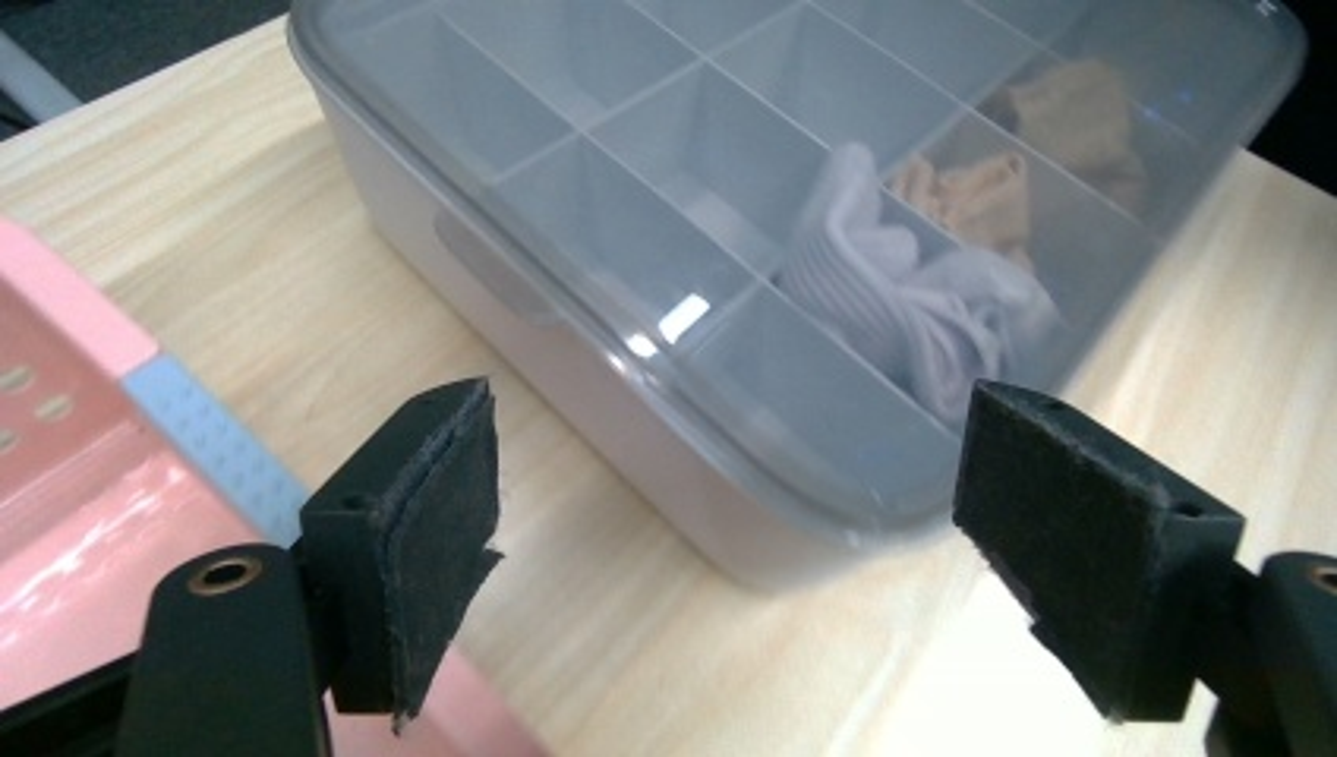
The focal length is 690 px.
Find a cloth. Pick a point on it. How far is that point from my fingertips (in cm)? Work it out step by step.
Where the fingertips would meet: at (726, 423), depth: about 11.4 cm
Cloth: at (944, 320), depth: about 19.6 cm
Ahead = object depth - fingertip depth = 19.6 - 11.4 = 8.2 cm
Right of the fingertips: about 7.0 cm
Down from the fingertips: about -2.4 cm
Distance = sqrt(ahead^2 + right^2 + down^2) = sqrt(8.2^2 + 7.0^2 + (-2.4)^2) = 11.0 cm
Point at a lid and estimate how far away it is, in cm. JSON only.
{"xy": [837, 200], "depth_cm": 19.6}
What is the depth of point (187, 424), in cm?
13.5
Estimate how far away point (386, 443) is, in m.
0.08
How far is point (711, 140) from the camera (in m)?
0.27
